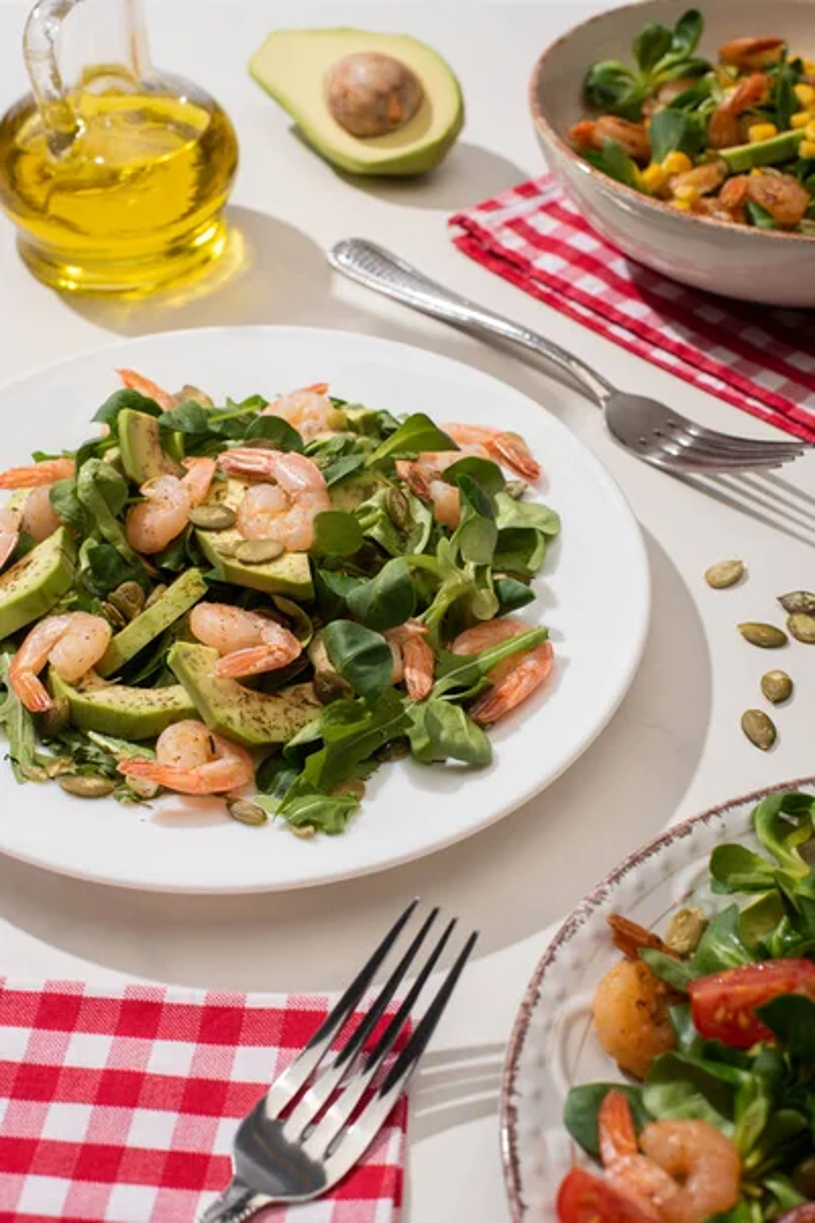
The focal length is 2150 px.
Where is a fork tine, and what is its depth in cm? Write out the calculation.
Pixel: (331, 1024)
Edge pixels: (267, 1115), (418, 901)
Size in the image = √((418 − 267)² + (1115 − 901)²) = 262 px
Physical size ≈ 7.3 cm
Depth = focal length × physical size / size in the image = 2150 × 7.3 / 262 = 59.9 cm
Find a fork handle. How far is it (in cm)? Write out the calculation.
Pixel: (455, 308)
Edge pixels: (333, 247), (614, 388)
Size in the image = √((614 − 333)² + (388 − 247)²) = 314 px
Physical size ≈ 13.2 cm
Depth = focal length × physical size / size in the image = 2150 × 13.2 / 314 = 90.4 cm
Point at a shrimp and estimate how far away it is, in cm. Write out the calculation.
Pixel: (194, 761)
Edge pixels: (123, 761), (253, 765)
Size in the image = √((253 − 123)² + (765 − 761)²) = 130 px
Physical size ≈ 4.1 cm
Depth = focal length × physical size / size in the image = 2150 × 4.1 / 130 = 67.8 cm
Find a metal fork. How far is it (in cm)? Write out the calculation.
Pixel: (618, 406)
Edge pixels: (333, 247), (781, 463)
Size in the image = √((781 − 333)² + (463 − 247)²) = 497 px
Physical size ≈ 19.4 cm
Depth = focal length × physical size / size in the image = 2150 × 19.4 / 497 = 83.9 cm
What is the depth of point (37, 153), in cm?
89.4
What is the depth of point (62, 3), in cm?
85.7
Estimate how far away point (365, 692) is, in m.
0.675
